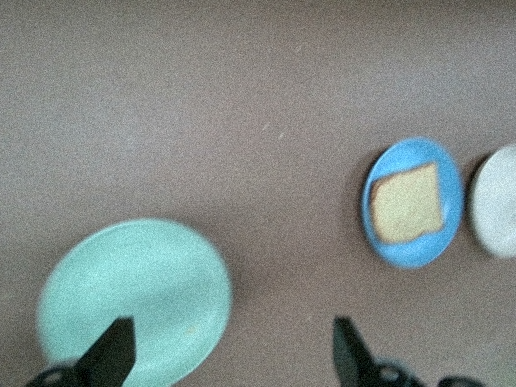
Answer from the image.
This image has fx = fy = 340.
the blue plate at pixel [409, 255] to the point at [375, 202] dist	126 mm.
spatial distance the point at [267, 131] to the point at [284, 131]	25 mm.
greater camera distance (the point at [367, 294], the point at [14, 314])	The point at [367, 294].
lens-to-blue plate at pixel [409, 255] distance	545 mm.
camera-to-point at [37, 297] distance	339 mm.
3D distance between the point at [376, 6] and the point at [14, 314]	611 mm.
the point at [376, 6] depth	508 mm.
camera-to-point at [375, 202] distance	494 mm.
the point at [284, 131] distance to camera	453 mm.
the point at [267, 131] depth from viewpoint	443 mm.
